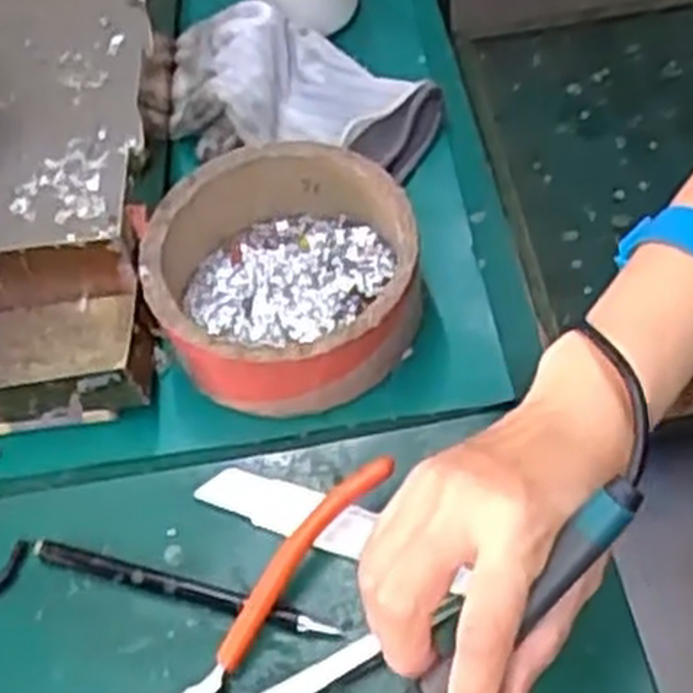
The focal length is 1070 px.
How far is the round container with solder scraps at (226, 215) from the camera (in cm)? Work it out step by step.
Edges: (140, 279), (423, 280)
True size across the view ≈ 13.3 cm
Size in the image = √((423 − 140)² + (280 − 279)²) = 283 px
Depth = focal length × true size ÷ size in the image = 1070 × 13.3 ÷ 283 = 50.3 cm
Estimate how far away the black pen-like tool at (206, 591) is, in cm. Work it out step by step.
Edges: (33, 546), (341, 634)
True size across the view ≈ 13.3 cm
Size in the image = √((341 − 33)² + (634 − 546)²) = 320 px
Depth = focal length × true size ÷ size in the image = 1070 × 13.3 ÷ 320 = 44.5 cm
